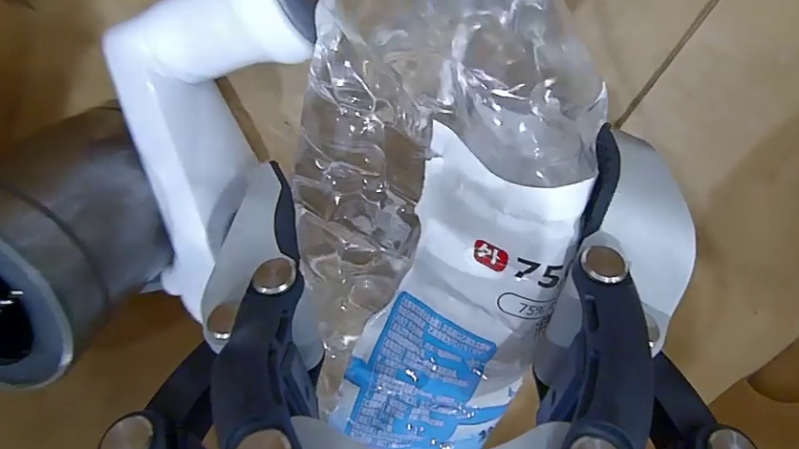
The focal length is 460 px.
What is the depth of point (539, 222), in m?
0.084
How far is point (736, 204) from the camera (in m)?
0.148
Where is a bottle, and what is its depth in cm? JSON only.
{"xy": [458, 105], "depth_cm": 7.8}
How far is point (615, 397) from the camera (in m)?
0.064
